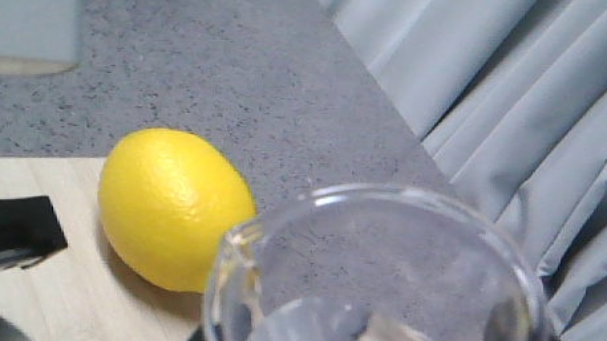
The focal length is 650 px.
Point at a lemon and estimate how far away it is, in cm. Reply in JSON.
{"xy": [172, 194], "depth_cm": 28.7}
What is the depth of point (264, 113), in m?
0.523
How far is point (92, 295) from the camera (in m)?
0.294
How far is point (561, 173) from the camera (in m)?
0.569
